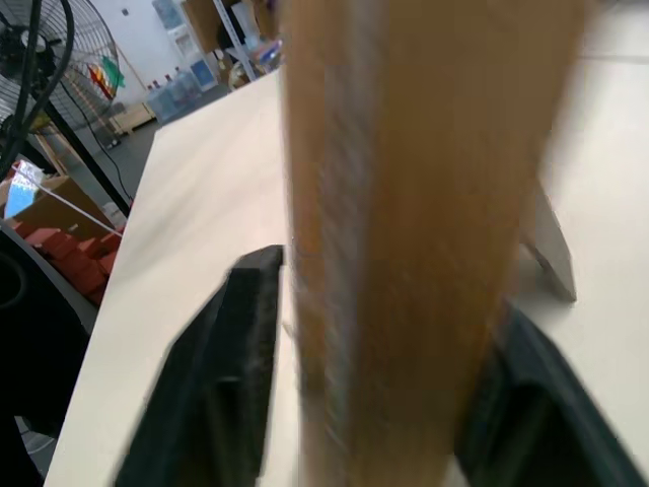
Of pixel <556, 266> and pixel <261, 281>, the more remote from the camera is pixel <556, 266>.
The range from the camera to pixel <56, 455> is 18.1 centimetres.
The distance from the camera to pixel <392, 461> is 6.8 centimetres.
The camera is separated from pixel <574, 381> by 6.2 centimetres.
The image puts pixel <543, 335> at a depth of 6.6 centimetres.
